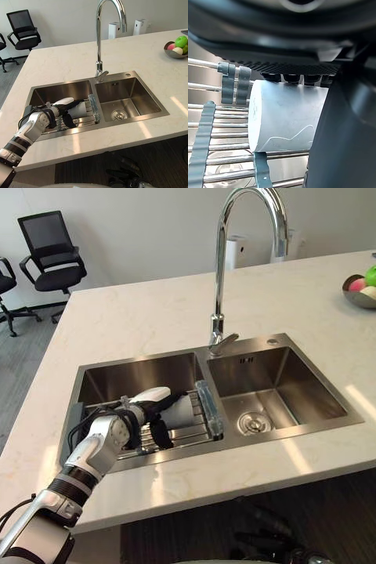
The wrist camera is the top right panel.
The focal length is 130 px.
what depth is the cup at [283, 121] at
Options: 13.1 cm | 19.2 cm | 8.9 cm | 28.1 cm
8.9 cm
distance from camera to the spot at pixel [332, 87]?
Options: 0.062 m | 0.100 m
0.062 m
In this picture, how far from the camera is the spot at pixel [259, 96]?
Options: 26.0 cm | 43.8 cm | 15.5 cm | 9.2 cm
9.2 cm
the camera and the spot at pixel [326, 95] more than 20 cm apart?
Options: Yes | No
No
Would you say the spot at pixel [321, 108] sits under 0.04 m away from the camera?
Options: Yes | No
No
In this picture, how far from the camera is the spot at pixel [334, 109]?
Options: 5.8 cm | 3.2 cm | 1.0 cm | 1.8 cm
5.8 cm
